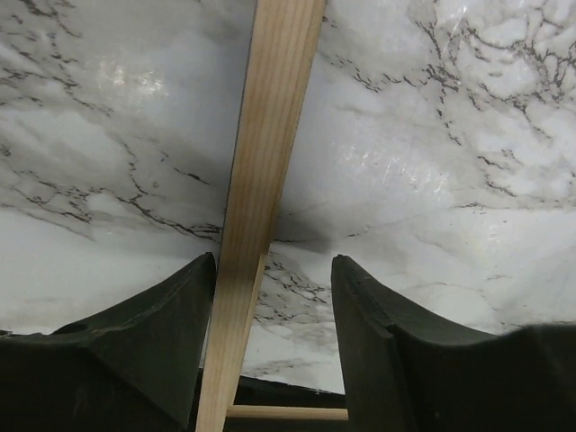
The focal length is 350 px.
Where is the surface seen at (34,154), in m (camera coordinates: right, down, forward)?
(-0.092, -0.024, 0.125)

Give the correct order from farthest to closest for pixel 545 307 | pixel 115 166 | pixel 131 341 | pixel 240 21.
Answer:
pixel 545 307
pixel 115 166
pixel 240 21
pixel 131 341

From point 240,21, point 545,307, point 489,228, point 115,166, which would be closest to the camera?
point 240,21

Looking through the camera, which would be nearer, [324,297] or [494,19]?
[494,19]

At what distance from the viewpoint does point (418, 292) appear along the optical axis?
0.178m

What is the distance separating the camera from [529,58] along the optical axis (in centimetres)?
12.0

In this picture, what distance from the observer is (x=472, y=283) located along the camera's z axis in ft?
0.584

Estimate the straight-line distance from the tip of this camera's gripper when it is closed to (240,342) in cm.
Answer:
4.0

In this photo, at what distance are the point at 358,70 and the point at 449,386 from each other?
0.102m

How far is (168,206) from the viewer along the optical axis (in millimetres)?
140

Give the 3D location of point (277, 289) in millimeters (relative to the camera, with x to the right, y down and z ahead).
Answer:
(-6, 33, 169)

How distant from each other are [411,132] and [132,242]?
0.121 metres

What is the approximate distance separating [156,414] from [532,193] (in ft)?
0.534

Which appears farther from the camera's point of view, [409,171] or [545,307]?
[545,307]

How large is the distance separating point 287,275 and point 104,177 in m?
0.087

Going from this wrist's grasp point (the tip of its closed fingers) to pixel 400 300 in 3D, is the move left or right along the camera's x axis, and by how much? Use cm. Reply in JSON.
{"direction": "right", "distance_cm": 3.6}

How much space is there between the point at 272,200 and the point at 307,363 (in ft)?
0.398

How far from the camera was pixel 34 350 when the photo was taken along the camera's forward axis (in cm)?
4.0

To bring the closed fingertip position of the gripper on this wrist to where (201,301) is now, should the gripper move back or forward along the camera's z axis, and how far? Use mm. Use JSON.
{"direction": "back", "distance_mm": 40}

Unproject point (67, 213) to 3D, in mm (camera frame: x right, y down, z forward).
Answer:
(-88, -3, 138)

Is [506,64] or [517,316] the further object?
[517,316]

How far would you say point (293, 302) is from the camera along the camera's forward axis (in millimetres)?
175

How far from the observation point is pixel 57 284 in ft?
0.516

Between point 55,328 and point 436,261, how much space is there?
7.32 inches

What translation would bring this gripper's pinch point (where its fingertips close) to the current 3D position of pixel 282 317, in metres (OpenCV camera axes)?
(0.002, 0.031, 0.031)

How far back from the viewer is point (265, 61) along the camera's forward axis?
98 mm

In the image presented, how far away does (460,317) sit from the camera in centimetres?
19.2
